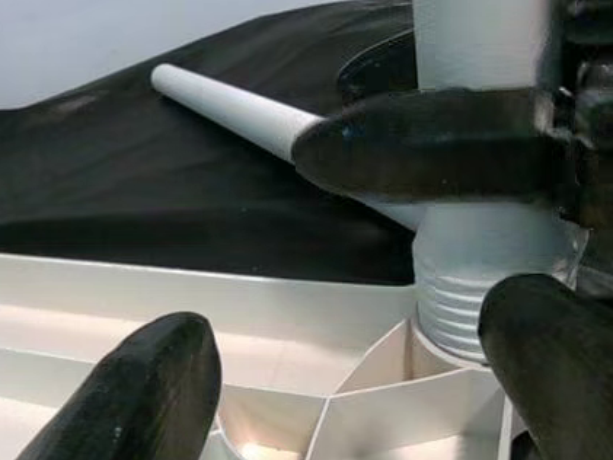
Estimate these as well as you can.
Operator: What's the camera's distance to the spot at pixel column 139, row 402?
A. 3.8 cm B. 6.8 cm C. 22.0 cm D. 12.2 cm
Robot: B
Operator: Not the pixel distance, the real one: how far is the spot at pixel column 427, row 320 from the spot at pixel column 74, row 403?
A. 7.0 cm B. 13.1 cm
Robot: B
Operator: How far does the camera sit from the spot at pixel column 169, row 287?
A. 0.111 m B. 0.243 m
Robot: B
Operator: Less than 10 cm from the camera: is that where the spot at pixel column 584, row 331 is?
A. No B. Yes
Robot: B
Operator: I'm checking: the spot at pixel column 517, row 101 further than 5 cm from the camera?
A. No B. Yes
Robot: B
